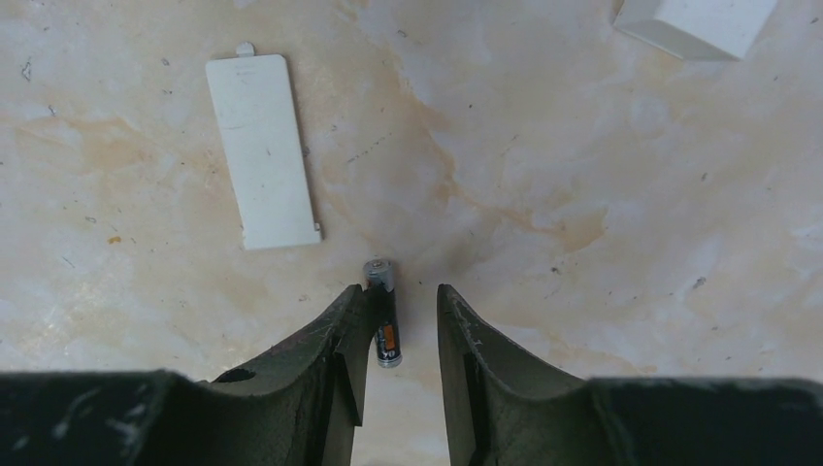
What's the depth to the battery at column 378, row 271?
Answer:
approximately 151 millimetres
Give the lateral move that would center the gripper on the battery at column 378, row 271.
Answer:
8 millimetres left
